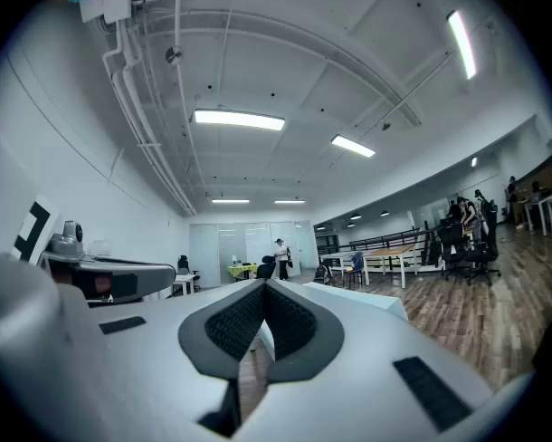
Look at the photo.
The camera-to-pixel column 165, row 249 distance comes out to 307 cm.
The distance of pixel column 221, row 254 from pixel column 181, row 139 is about 392 cm.
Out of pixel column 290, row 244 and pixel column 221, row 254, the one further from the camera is pixel column 290, row 244.
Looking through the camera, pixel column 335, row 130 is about 279 cm away.
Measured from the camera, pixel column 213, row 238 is 481 cm away.
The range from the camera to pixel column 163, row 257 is 293 cm.
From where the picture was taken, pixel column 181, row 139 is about 242 cm away.
